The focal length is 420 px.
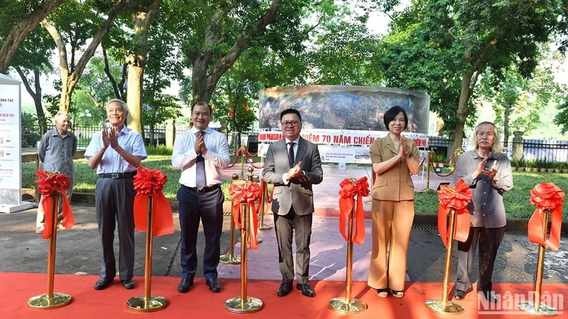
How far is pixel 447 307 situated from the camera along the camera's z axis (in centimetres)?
367

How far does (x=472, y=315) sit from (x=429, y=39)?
50.5 ft

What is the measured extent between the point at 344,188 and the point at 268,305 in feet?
4.06

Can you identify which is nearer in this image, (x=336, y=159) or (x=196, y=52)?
(x=336, y=159)

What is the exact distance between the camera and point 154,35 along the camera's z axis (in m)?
17.3

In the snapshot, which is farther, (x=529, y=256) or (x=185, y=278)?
(x=529, y=256)

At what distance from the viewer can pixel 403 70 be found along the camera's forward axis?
688 inches

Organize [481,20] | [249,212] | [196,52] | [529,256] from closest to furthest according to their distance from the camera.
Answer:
[249,212]
[529,256]
[481,20]
[196,52]

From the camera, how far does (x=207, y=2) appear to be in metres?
15.2

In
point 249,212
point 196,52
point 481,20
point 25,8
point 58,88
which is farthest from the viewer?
point 58,88

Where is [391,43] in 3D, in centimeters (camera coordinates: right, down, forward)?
(542, -585, 2128)

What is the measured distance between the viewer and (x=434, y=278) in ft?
15.5

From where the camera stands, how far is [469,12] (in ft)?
38.8

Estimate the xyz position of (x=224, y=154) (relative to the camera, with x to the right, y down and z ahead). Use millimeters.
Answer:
(-570, -51, 4016)

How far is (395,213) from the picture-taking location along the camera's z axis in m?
3.87

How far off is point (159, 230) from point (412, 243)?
3.89 m

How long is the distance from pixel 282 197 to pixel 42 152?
13.7 ft

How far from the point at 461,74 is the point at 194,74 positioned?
33.2 ft

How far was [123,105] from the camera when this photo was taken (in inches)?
156

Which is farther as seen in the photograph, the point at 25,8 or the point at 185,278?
the point at 25,8

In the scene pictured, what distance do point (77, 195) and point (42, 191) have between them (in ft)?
18.1

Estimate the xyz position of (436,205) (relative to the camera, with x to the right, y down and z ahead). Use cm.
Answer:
(312, 95, 865)

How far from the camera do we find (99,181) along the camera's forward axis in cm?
392
